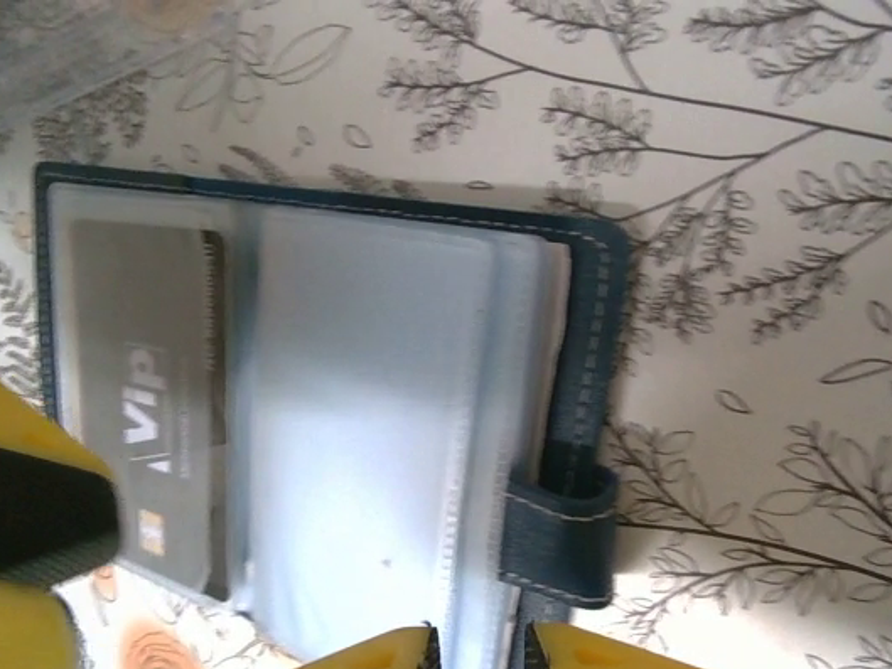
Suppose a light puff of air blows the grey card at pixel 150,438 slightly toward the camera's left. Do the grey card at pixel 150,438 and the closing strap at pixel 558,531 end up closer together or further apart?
further apart
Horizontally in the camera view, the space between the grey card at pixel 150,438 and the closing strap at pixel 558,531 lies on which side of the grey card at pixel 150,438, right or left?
right
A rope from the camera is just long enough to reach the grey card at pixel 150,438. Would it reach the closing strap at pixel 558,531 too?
yes
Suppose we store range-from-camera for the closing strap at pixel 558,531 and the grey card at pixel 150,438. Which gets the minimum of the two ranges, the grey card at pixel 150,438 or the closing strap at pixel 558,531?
the closing strap
